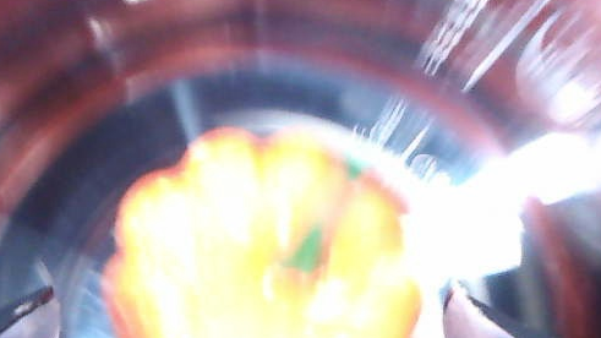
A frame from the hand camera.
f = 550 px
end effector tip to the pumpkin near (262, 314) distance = 1.6 centimeters.
